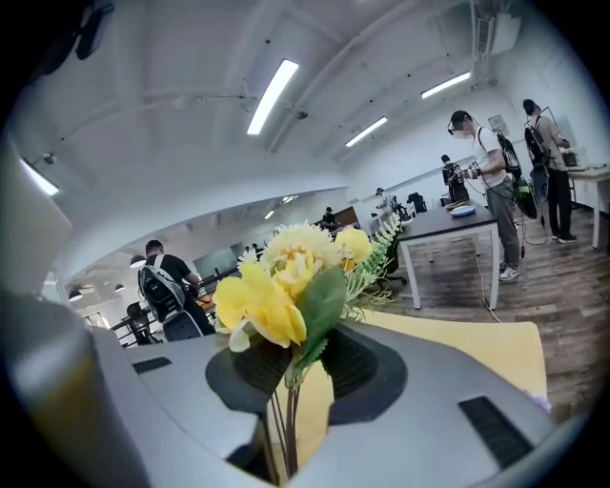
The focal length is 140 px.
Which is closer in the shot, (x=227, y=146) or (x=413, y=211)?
(x=227, y=146)

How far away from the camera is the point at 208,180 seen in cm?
259.4

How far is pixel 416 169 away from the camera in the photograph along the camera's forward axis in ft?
12.063

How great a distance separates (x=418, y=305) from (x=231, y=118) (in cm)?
425.4

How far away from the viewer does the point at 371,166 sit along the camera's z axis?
15.458 ft

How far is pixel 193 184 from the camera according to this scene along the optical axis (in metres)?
2.404

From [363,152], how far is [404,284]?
4.993 m

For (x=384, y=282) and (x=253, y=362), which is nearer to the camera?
(x=253, y=362)

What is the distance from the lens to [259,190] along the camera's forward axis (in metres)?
3.312

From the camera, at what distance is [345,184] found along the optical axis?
213.52 inches

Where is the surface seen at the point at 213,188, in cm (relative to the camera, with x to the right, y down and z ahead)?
(-202.1, -121.6, 266.1)

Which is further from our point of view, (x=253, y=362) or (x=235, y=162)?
(x=235, y=162)

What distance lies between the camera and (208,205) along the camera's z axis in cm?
256.6

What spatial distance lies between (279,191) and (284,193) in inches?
5.88

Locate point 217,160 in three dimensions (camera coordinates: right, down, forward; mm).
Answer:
(-2079, -1937, 2725)

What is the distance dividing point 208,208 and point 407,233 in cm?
331.9

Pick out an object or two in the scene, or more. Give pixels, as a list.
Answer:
- thin green stems (281, 430)

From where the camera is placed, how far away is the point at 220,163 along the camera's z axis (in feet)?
9.073
